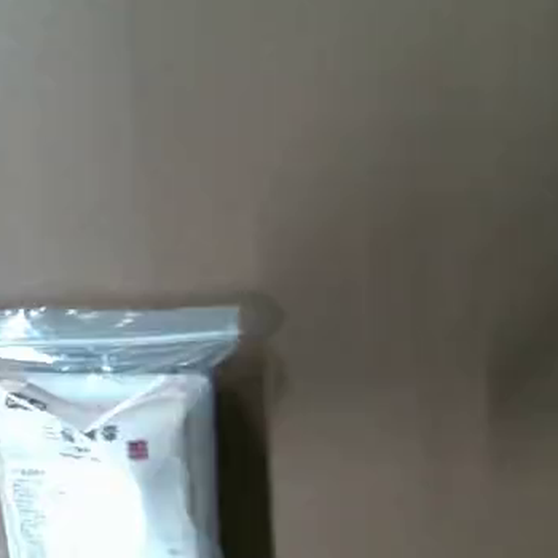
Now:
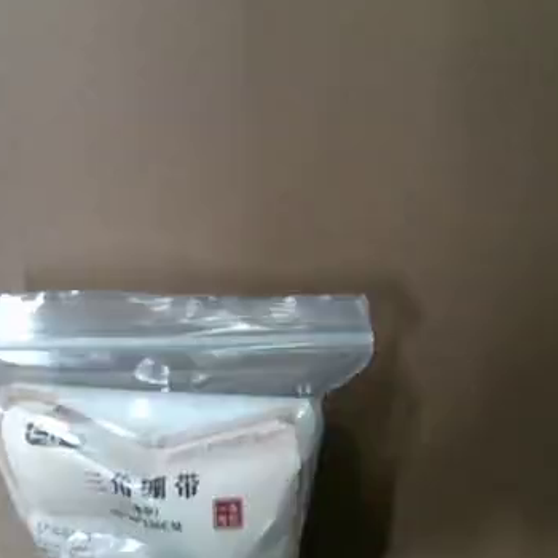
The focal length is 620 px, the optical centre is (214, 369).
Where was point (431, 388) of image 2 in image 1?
[290, 369]
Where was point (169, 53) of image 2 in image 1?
[92, 136]
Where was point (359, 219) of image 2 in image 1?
[232, 249]
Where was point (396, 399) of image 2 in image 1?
[266, 378]
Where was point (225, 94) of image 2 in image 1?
[133, 164]
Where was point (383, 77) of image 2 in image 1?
[243, 148]
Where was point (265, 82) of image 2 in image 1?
[160, 154]
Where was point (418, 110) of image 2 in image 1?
[270, 171]
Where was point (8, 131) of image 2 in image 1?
out of view
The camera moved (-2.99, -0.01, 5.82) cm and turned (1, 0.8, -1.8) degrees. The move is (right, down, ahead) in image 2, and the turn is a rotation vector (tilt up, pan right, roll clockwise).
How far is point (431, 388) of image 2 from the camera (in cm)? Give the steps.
Match in image 1: (290, 369)
Lens distortion: small
Corrected for the turn = (290, 369) rotated by (-1, -0.8, 1.8) degrees = (281, 382)
Parallax in x = 281 − 431 = -150 px
Pixels from centre = 281 − 214 = 67 px
Depth = (focal length × move right − pixels from centre × move ahead) ÷ parallax = (620 × (-2.99) − 67 × 5.82) ÷ (-150) = (-1853.8 − 389.94) ÷ (-150) = -2243.74 ÷ (-150) = 15.0 cm
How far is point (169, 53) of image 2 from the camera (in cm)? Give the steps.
Match in image 1: (92, 136)
Lens distortion: small
Corrected for the turn = (92, 136) rotated by (-1, -0.8, 1.8) degrees = (91, 144)
Parallax in y = 144 − 53 = 91 px
Pixels from centre = 144 − 369 = -225 px
Depth = (focal length × move down − pixels from centre × move ahead) ÷ parallax = (620 × (-0.01) − (-225) × 5.82) ÷ 91 = (-6.2 − (-1309.5)) ÷ 91 = 1303.3 ÷ 91 = 14.3 cm
